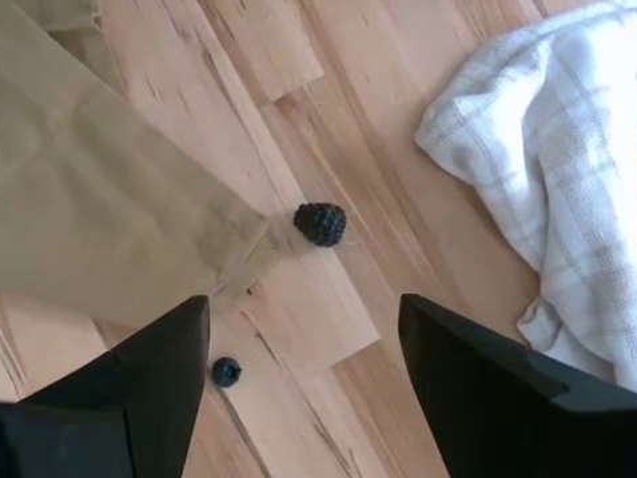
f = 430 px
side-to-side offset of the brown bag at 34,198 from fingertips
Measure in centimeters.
13.5 cm left

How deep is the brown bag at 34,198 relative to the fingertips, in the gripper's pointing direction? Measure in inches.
~4.9 in

